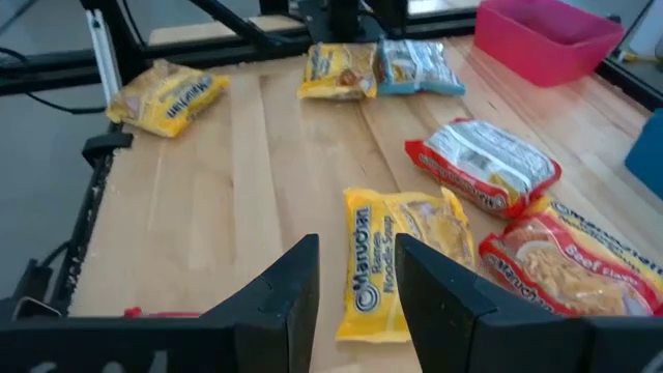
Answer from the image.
Operator: Hey, how wide's the yellow packet @ 339,77? Give it in inches.
Robot: The yellow packet @ 339,77: about 3.9 inches.
Operator: What is the Euclidean distance between the yellow packet @ 339,77 and the pale blue packet @ 412,67? Give it in inches.
Robot: Roughly 4.3 inches.
Operator: What's the camera's distance to the pale blue packet @ 412,67? Give it in inches.
Robot: Roughly 19.0 inches from the viewpoint.
